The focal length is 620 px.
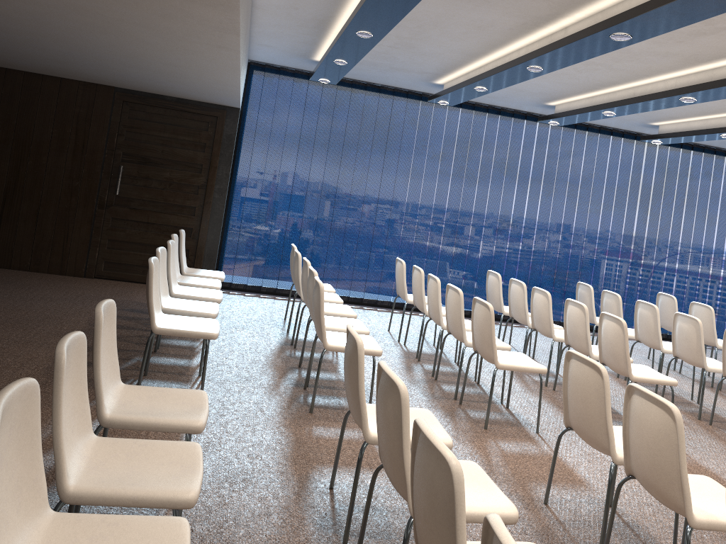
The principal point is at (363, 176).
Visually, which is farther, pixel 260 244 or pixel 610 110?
pixel 260 244

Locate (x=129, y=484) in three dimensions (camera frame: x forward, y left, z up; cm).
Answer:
(209, 78, -103)

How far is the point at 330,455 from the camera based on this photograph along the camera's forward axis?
12.0 feet

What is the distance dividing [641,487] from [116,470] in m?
3.23

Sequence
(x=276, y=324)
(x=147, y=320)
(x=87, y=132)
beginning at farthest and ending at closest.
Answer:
1. (x=87, y=132)
2. (x=276, y=324)
3. (x=147, y=320)

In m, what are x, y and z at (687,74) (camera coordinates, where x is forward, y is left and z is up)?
(5.94, -3.10, 0.97)

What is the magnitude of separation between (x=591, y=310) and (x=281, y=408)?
4.57 meters

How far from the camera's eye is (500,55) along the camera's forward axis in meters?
6.27

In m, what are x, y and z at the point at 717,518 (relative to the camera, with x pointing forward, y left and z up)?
(2.49, -1.42, -1.38)

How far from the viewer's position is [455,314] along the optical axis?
5272 millimetres

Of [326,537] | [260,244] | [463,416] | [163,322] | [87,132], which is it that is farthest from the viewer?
[260,244]

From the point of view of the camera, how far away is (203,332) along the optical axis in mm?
4209

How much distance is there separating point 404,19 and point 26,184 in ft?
17.3

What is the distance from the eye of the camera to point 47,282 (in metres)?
7.27

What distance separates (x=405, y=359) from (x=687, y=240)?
19.6 feet

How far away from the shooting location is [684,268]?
9.80m

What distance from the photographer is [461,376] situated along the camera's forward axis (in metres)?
5.86

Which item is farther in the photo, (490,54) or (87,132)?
(87,132)

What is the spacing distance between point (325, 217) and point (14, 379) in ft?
16.3

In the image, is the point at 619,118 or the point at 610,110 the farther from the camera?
the point at 619,118

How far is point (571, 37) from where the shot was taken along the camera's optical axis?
4701mm

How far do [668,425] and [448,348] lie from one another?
14.7ft

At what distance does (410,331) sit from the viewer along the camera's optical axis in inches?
299
